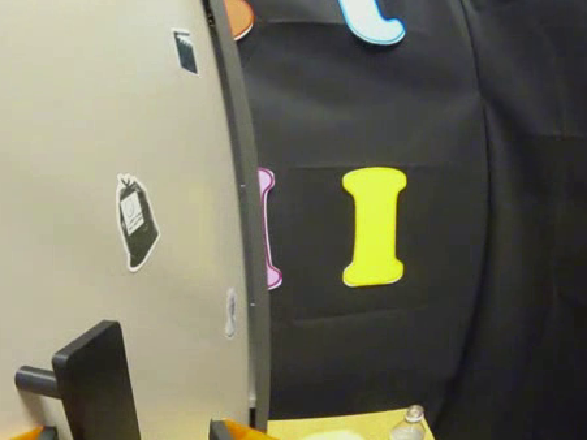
I'm wondering how far the spot at pixel (326, 111) is from the spot at pixel (339, 83). Report lengths in cm. Roughly is fine. Don't use digits.
=> eight centimetres
distance camera the spot at pixel (349, 203)
Report lengths in cm. Roughly is fine. Don't use digits.
=> ninety-five centimetres
How far back from the lens is the spot at pixel (487, 223) (cm)? Roughly is fine. Don't use digits.
=> one hundred centimetres
So how far is the spot at pixel (268, 147) from the spot at pixel (487, 223) (cm)? Roughly is fine. Don't use digits.
=> fifty-eight centimetres
Which is farther from the spot the photo was taken from, the spot at pixel (260, 409) or the spot at pixel (326, 111)?
=> the spot at pixel (326, 111)
Quick check: how far is the spot at pixel (260, 409) from the spot at pixel (349, 203) (cm)? Roughly is fine. Don't use digits.
=> sixty centimetres
What's the range from the camera to the spot at pixel (268, 147) (cm)? Roughly is fine. Don't use digits.
=> ninety-one centimetres
